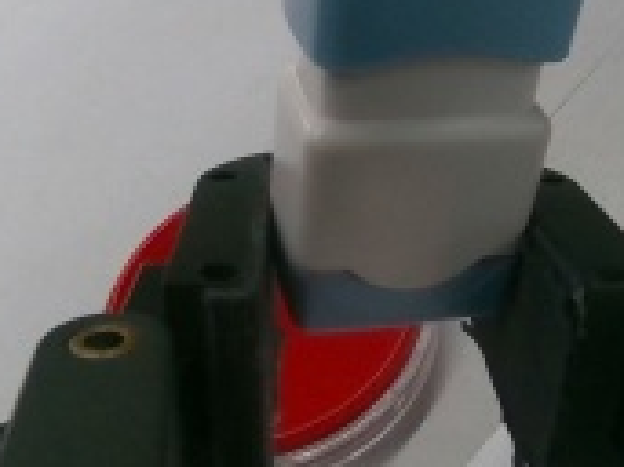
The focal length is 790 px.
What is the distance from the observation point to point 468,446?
6.41 inches

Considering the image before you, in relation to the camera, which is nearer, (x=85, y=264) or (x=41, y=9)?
(x=85, y=264)

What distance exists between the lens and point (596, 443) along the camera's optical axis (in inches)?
3.17

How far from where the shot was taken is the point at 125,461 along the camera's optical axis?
0.06 metres

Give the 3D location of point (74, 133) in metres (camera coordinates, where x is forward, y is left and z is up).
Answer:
(0.261, 0.077, 0.032)

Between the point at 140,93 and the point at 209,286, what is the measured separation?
0.659 feet

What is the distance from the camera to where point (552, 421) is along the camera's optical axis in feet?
0.26

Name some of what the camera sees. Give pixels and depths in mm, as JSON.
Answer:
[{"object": "red dish", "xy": [326, 355], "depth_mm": 169}]

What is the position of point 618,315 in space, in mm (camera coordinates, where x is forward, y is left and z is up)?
(74, -29, -8)

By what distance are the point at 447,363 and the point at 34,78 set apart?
0.619ft

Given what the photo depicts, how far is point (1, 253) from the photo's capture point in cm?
23.3

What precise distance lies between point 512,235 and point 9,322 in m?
0.17

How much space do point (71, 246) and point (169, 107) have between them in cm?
5.8

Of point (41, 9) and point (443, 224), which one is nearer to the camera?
point (443, 224)

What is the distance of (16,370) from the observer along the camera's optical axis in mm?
203

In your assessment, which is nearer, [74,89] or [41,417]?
[41,417]

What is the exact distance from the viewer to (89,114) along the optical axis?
0.871 ft

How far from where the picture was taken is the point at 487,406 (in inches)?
6.59
